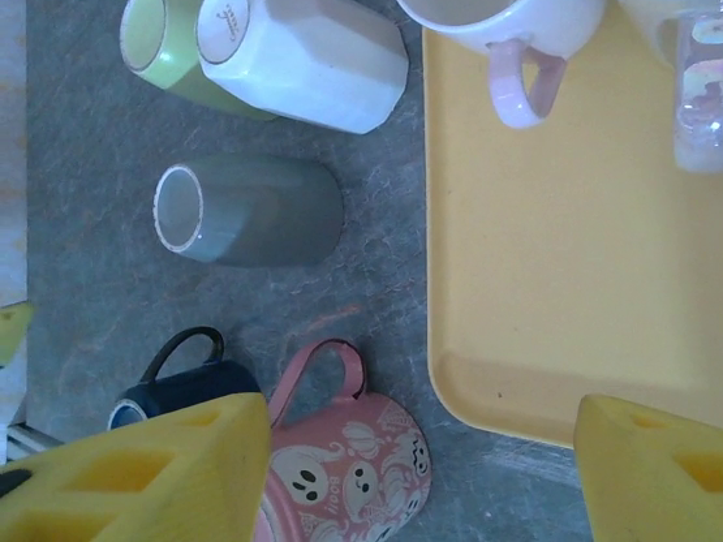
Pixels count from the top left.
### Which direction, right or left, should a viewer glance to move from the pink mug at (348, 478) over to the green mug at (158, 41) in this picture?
Left.

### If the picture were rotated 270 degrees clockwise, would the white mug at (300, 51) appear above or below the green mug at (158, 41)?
Above.

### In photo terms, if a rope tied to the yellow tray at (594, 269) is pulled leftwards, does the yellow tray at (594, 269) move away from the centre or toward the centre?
Toward the centre.

